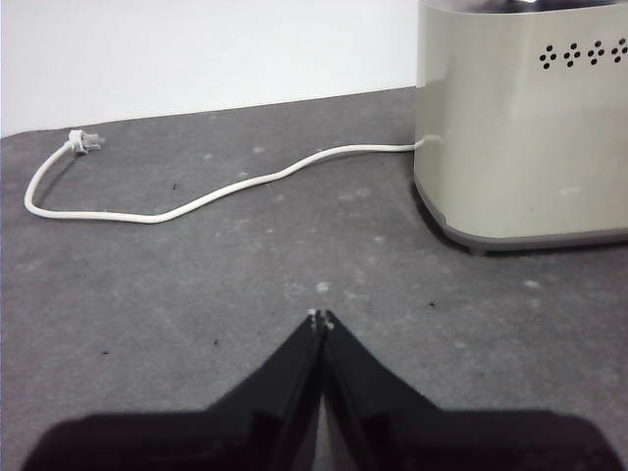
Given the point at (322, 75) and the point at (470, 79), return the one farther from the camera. point at (322, 75)
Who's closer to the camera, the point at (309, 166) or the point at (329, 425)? point at (329, 425)
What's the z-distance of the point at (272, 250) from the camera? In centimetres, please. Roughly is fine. 38
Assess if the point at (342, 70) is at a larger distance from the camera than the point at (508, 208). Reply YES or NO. YES.
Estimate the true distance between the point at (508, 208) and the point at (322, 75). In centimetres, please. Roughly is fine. 52
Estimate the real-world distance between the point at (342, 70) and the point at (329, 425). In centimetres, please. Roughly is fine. 71
